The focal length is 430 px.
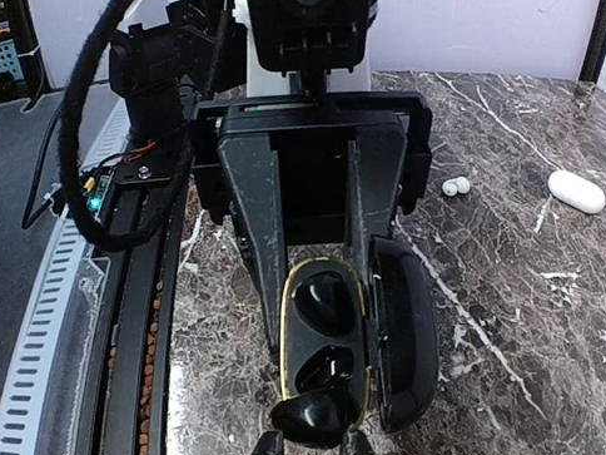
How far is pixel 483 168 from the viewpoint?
1.422 ft

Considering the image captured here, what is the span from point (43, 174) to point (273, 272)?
0.42 m

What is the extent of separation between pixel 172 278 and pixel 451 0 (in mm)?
600

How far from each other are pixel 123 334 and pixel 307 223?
0.18 meters

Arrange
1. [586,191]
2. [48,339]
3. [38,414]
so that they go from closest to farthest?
[38,414] → [48,339] → [586,191]

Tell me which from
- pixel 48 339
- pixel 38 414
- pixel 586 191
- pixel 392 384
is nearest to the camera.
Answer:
pixel 392 384

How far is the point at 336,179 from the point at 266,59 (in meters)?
0.06

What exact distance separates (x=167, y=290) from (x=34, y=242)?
0.16 m

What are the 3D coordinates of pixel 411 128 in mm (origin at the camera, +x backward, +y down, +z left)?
(-173, -41, -45)

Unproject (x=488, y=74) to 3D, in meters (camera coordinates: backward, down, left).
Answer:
(-0.636, -0.254, -0.307)

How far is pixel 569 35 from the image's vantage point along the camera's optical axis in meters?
0.65

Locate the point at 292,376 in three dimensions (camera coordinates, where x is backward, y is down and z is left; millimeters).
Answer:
(-109, 39, 3)

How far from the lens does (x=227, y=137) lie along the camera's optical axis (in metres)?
0.15

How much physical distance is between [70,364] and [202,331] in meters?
0.10

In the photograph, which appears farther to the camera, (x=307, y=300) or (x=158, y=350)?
(x=158, y=350)

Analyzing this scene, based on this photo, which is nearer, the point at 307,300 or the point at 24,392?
the point at 307,300

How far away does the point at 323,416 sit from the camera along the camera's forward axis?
0.09 metres

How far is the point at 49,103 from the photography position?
0.57 meters

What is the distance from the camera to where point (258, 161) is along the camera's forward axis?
147 mm

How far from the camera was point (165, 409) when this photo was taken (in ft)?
0.81

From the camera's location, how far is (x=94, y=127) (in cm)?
50.4

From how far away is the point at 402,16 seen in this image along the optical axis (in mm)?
616

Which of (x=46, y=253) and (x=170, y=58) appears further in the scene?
(x=170, y=58)
